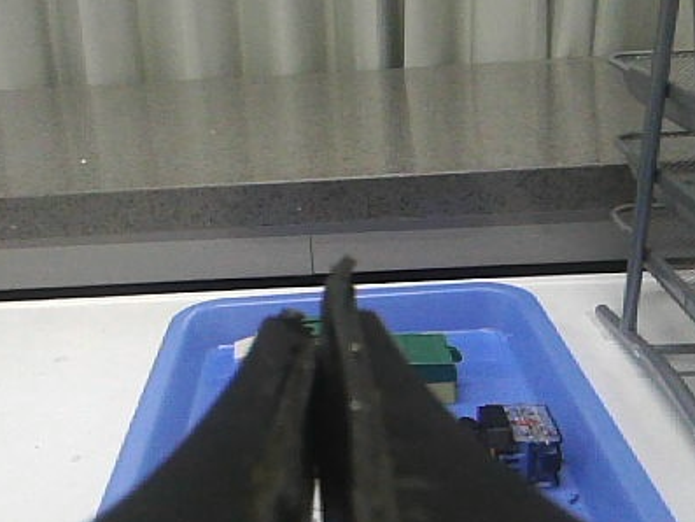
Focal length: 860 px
I'd like the distance from the camera to pixel x=533, y=242.
[a] 145 mm [b] 747 mm [c] 432 mm [d] 250 mm

[b] 747 mm

Need the closer of pixel x=189, y=400 and the blue tray at pixel x=597, y=465 to the camera.
[a] the blue tray at pixel x=597, y=465 [b] pixel x=189, y=400

[a] the blue tray at pixel x=597, y=465

what is distance of pixel x=578, y=67 to the camera
[a] 273 mm [b] 1245 mm [c] 751 mm [d] 453 mm

[b] 1245 mm

